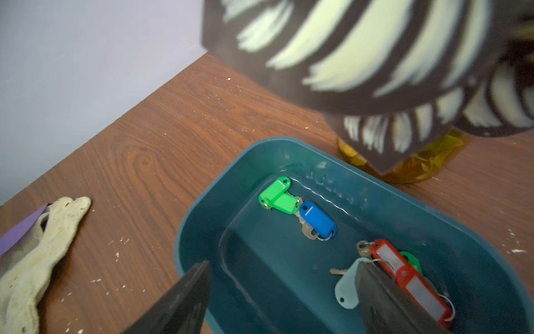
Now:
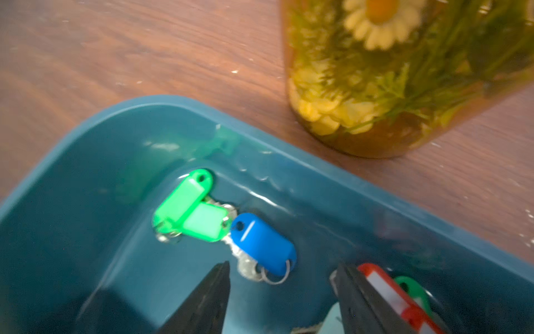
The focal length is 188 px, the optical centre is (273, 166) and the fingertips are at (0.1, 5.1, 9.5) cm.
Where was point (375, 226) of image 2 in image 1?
[389, 215]
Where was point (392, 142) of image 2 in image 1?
[404, 174]
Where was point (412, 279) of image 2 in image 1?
[411, 254]
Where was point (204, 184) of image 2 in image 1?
[286, 184]
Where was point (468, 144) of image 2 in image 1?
[463, 181]
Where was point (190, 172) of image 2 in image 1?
[279, 177]
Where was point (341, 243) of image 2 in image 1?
[365, 227]
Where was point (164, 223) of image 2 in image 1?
[264, 200]
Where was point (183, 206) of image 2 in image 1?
[274, 194]
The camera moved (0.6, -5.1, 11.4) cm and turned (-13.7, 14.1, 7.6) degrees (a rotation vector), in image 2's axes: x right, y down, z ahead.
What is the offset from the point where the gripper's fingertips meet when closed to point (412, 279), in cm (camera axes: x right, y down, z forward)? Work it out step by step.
Match in image 1: (411, 254)
Lens distortion: small
With the camera's turn undone = (411, 254) rotated by (13.7, -14.1, -7.6) degrees = (349, 184)
Shift in y = 184 - 279 = -95 px
Pixels from centre = 184 - 166 = 18 px
Depth = (focal length × move down - pixels from centre × move ahead) / shift = (188 × (-5.1) - 18 × 11.4) / (-95) = (-958.8 - 205.2) / (-95) = -1164 / (-95) = 12.3 cm
Right of the camera ≈ 9.1 cm
Down from the camera ≈ 6.9 cm
Offset = (right, down, depth) - fingertips = (9.1, 6.9, 12.3) - (0.1, 5.1, 9.5) = (9.0, 1.8, 2.8) cm
Would the fingertips close on that exact spot? no
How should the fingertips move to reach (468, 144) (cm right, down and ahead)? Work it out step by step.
Match in image 1: (463, 181)
Lens distortion: small
With the camera's turn undone = (463, 181) rotated by (13.7, -14.1, -7.6) degrees = (387, 118)
Shift in x = 387 - 468 = -81 px
Pixels from centre = 387 - 273 = 114 px
Depth = (focal length × move right - pixels from centre × move ahead) / shift = (188 × 0.6 - 114 × 11.4) / (-81) = (112.8 - 1299.6) / (-81) = -1186.8 / (-81) = 14.7 cm
Right of the camera = (x - centre x) × depth / focal length = (468 - 273) × 14.7 / 188 = 15.2 cm
Down from the camera = (y - centre y) × depth / focal length = (144 - 166) × 14.7 / 188 = -1.7 cm
Offset = (right, down, depth) - fingertips = (15.2, -1.7, 14.7) - (0.1, 5.1, 9.5) = (15.1, -6.8, 5.2) cm
Would the fingertips close on that exact spot? no
